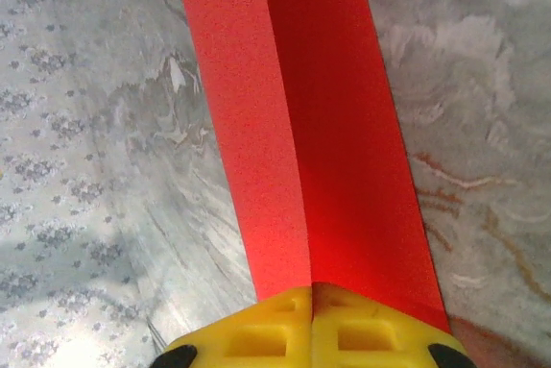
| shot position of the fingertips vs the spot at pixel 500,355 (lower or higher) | higher |
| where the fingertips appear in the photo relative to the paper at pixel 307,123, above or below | below |
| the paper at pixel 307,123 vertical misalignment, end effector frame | up: 4cm |
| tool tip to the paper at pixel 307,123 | 4cm |
